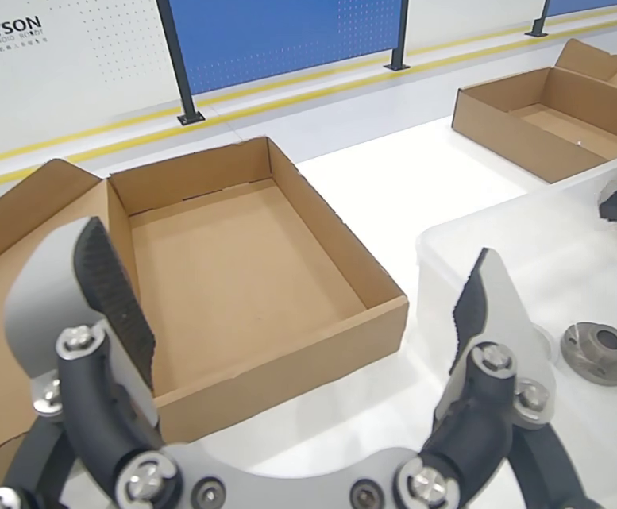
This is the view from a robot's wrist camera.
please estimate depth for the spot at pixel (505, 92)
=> Roughly 63.3 cm.
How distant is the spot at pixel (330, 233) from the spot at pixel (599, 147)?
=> Roughly 44.9 cm.
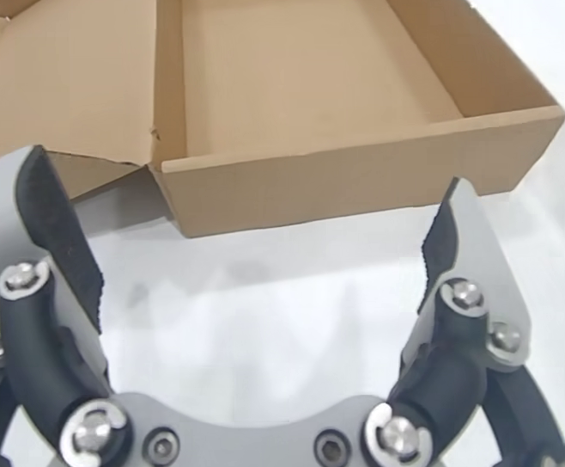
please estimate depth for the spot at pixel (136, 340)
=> Roughly 23.2 cm.
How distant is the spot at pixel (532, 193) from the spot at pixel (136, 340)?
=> Roughly 25.8 cm.
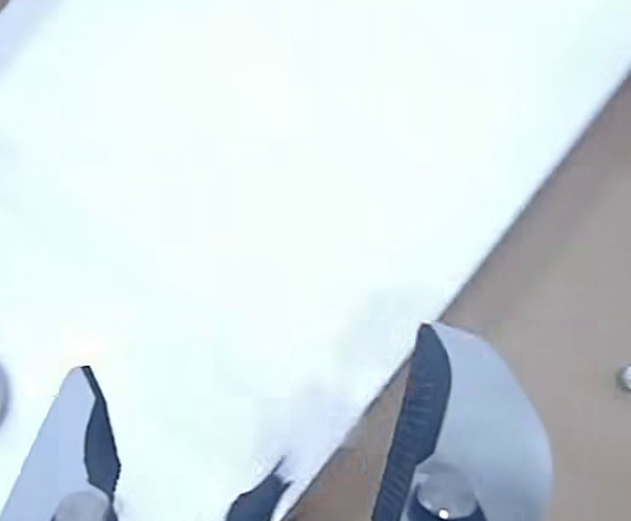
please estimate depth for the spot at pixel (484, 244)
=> Roughly 31.8 cm.
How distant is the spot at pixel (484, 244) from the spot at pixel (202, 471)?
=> Roughly 19.1 cm.
